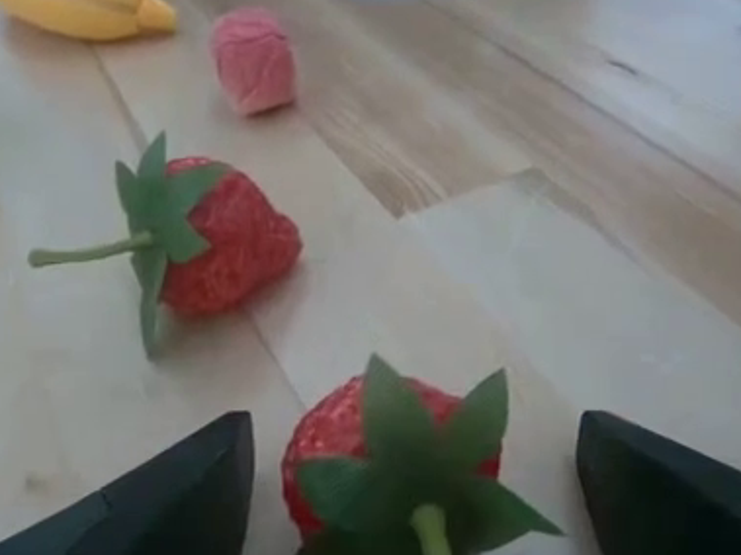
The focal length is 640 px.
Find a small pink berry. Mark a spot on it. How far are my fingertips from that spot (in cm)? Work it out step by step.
Where the fingertips would meet: at (420, 436), depth ≈ 10.9 cm
Small pink berry: at (253, 59), depth ≈ 17.8 cm
Ahead = object depth - fingertip depth = 17.8 - 10.9 = 6.9 cm
Right of the fingertips ≈ -4.0 cm
Down from the fingertips ≈ -9.4 cm
Distance = sqrt(ahead^2 + right^2 + down^2) = sqrt(6.9^2 + (-4.0)^2 + (-9.4)^2) = 12.3 cm
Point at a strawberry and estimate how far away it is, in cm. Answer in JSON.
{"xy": [386, 468], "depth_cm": 8.1}
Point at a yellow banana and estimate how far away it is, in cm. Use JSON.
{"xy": [83, 0], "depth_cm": 21.4}
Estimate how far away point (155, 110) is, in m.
0.198
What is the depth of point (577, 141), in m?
0.178
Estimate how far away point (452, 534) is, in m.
0.083
